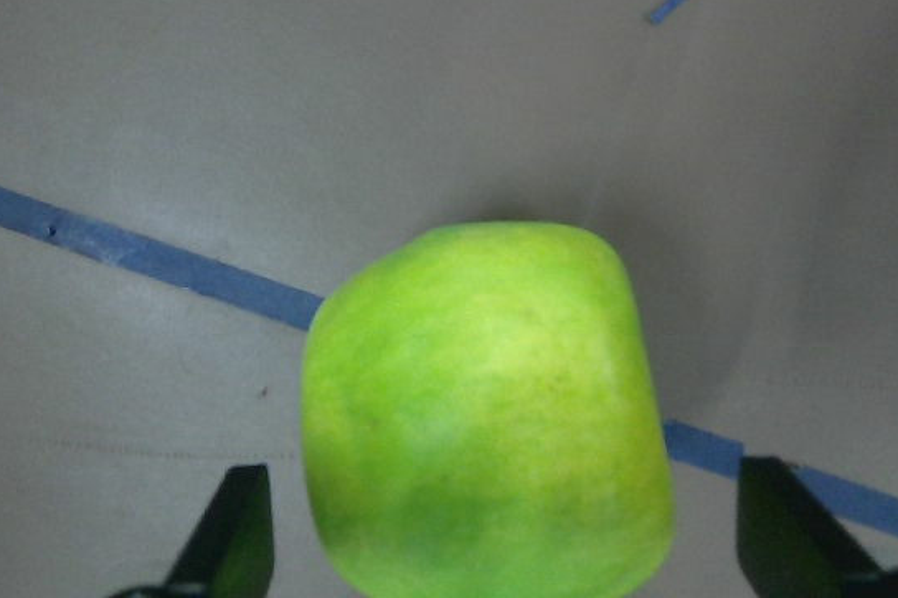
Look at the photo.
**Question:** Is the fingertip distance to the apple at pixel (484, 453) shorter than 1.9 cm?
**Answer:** No.

